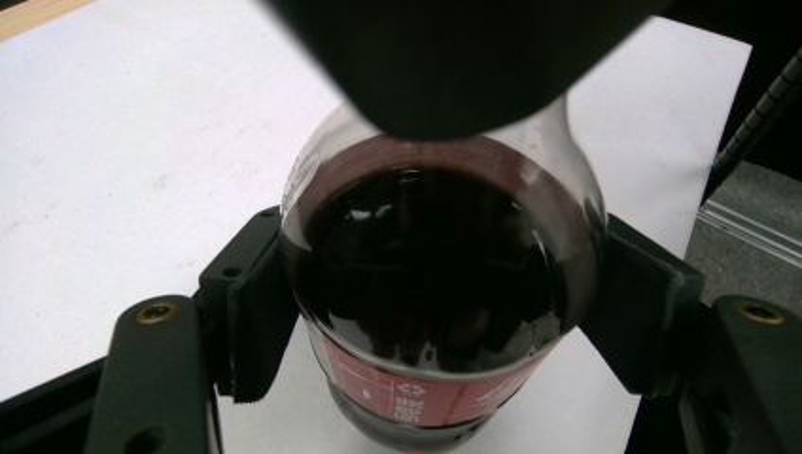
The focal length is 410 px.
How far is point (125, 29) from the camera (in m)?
0.34
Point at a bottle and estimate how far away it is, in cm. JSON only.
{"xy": [443, 231], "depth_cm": 6.6}
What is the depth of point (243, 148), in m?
0.26
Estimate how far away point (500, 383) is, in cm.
7.7
